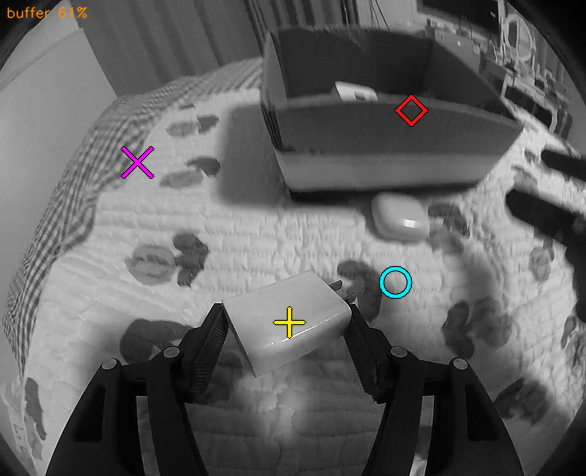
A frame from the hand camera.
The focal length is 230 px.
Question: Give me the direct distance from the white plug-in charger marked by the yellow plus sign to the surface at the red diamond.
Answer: 0.135 meters

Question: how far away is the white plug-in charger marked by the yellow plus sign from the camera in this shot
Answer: 0.094 meters

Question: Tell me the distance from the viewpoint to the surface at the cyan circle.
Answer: 0.146 meters

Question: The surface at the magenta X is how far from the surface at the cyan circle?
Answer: 0.294 meters

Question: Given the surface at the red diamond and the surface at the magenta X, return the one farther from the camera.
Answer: The surface at the magenta X

